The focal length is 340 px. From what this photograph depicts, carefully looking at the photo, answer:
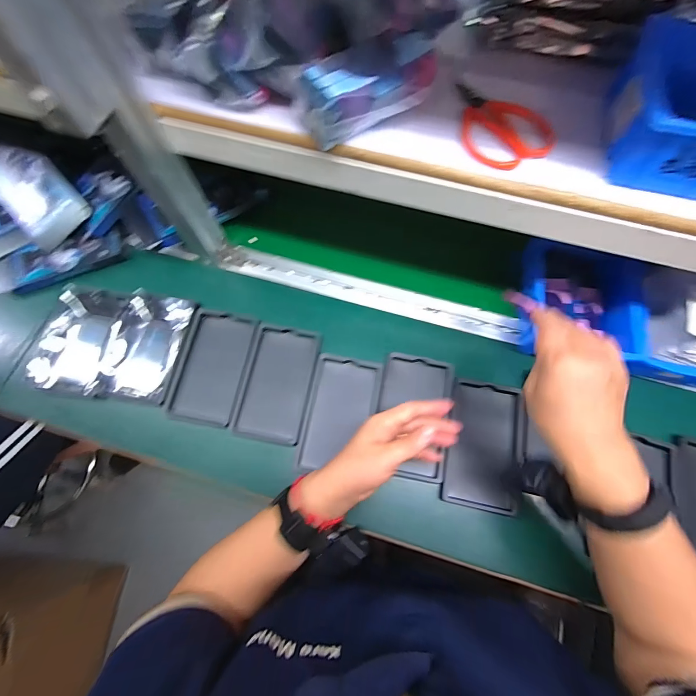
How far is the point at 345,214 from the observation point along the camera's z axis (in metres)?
0.65

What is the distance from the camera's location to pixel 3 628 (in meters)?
0.63

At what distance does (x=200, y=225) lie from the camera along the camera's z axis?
18.43 inches

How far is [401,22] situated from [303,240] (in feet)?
1.28

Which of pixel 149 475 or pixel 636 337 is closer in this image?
pixel 636 337

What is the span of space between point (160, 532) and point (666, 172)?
1.38m

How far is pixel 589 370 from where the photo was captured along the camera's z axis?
0.28m

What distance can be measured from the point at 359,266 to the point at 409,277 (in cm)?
10.7

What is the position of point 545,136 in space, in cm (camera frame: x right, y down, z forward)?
(18.3, -19.7, 31.6)

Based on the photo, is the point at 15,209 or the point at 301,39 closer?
the point at 301,39

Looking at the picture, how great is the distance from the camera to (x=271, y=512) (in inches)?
13.78

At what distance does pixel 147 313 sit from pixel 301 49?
390mm

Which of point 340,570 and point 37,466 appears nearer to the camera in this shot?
point 340,570

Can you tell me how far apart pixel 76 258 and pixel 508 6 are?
25.10 inches

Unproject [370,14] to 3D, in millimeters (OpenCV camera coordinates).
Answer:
(19, -286, 290)

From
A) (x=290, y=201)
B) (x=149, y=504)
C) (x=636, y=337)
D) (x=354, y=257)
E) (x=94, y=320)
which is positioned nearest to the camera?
(x=636, y=337)

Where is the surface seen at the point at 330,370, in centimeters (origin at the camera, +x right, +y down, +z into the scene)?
(-2.4, 3.2, 47.0)

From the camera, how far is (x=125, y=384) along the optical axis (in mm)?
469

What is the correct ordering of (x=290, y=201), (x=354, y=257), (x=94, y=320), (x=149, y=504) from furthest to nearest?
(x=149, y=504) → (x=354, y=257) → (x=290, y=201) → (x=94, y=320)

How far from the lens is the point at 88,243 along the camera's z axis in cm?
52.7

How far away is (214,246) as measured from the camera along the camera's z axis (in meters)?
0.51

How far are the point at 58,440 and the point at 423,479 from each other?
789 mm

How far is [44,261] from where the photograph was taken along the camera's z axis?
517 mm
